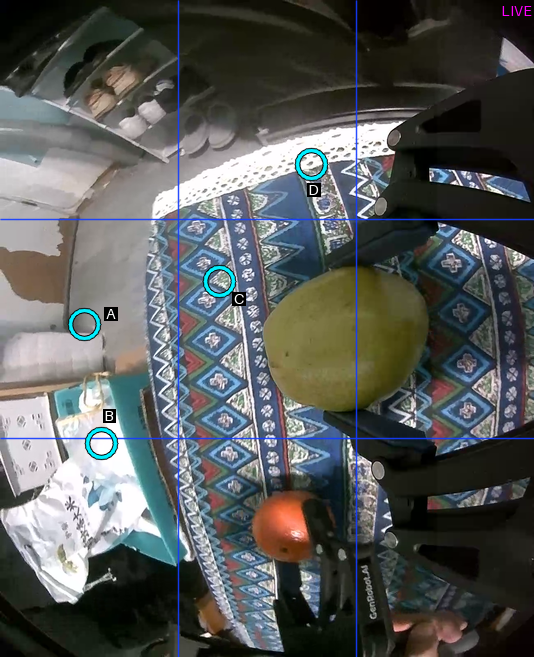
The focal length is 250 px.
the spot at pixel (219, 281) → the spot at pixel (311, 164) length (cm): 13
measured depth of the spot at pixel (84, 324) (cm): 101
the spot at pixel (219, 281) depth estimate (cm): 22
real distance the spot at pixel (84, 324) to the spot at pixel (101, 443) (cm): 95
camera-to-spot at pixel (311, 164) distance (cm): 16
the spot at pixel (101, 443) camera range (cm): 32
